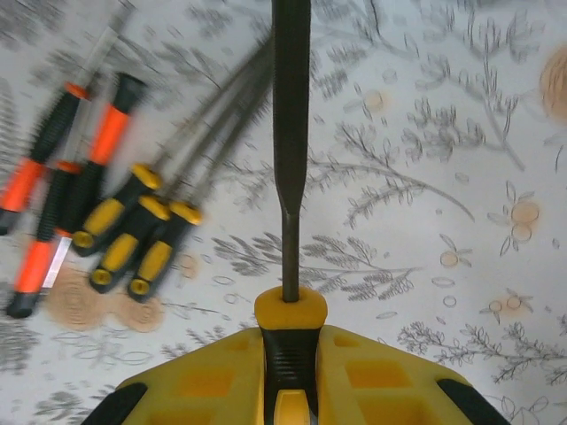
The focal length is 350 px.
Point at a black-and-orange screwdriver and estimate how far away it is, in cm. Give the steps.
Pixel: (73, 194)
Opposite edges: (50, 187), (92, 205)
Span in the image = sqrt((92 - 50)^2 + (205 - 187)^2) = 46 px
Physical span: about 2.3 cm
Depth = focal length * physical span / span in the image = 350 * 2.3 / 46 = 17.5 cm
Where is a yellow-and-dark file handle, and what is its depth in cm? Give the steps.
Pixel: (158, 258)
Opposite edges: (139, 302), (189, 205)
Span in the image = sqrt((189 - 139)^2 + (302 - 205)^2) = 109 px
Physical span: about 6.0 cm
Depth = focal length * physical span / span in the image = 350 * 6.0 / 109 = 19.3 cm
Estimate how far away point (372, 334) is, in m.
0.186
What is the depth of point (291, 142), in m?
0.078
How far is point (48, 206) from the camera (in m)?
0.185
